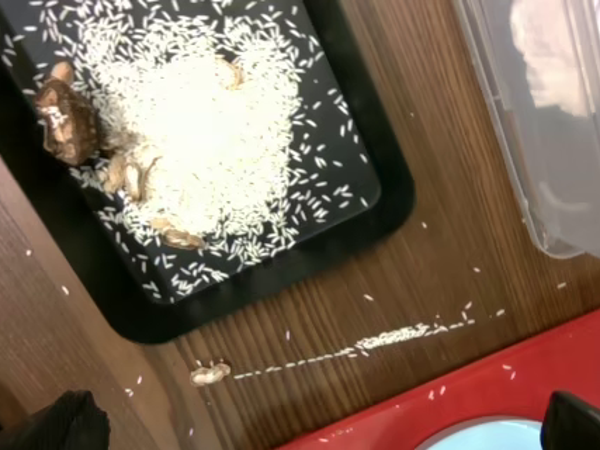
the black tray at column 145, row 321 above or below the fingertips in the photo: above
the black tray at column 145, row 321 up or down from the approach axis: down
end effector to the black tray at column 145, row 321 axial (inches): 6
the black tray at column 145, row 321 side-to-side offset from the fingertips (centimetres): 11 to the left
